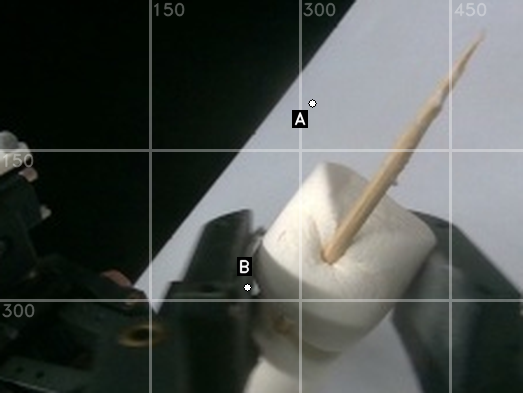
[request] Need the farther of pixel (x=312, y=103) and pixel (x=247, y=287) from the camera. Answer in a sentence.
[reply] I'd go with pixel (x=312, y=103).
